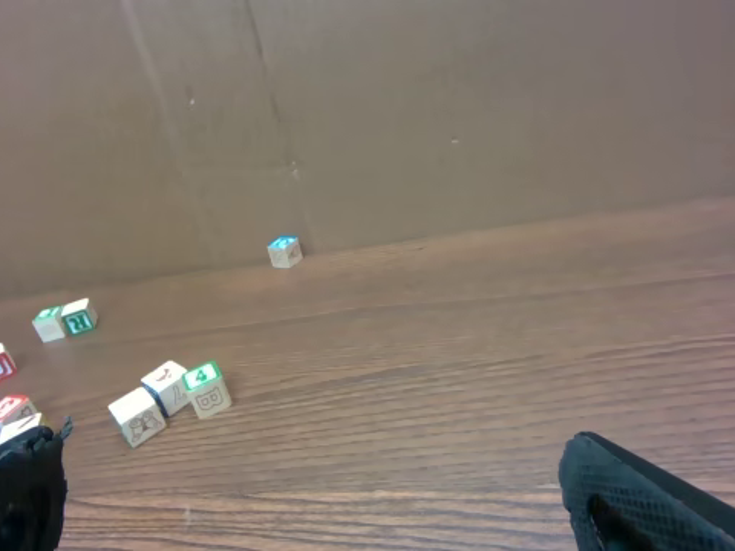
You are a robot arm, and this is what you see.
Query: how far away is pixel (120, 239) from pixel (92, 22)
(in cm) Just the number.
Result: 28.0
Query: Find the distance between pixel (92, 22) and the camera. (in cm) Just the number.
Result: 54.4
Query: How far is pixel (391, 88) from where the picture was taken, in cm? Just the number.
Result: 54.9
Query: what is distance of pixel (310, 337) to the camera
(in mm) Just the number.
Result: 473
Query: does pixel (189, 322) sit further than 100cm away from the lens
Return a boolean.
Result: False
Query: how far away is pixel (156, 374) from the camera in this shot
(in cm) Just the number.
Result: 40.9
